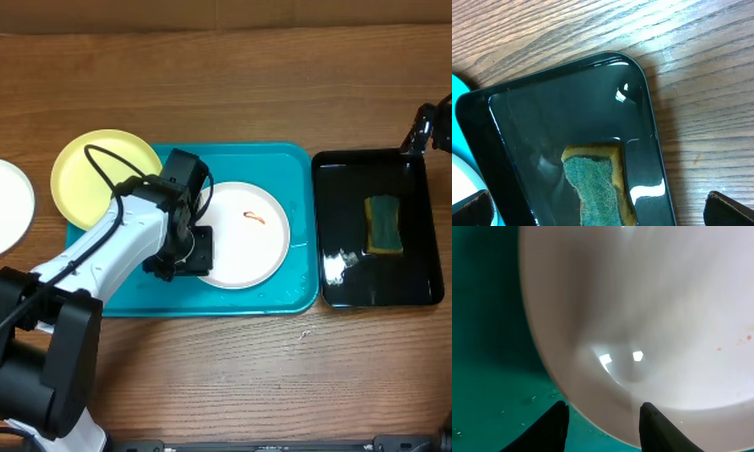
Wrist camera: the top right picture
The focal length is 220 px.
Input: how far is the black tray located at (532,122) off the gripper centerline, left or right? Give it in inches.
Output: left 2.7 inches
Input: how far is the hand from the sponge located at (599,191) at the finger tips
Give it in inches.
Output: 4.3 inches
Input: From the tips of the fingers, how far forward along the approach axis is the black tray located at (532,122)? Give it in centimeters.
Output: 14.0 centimeters
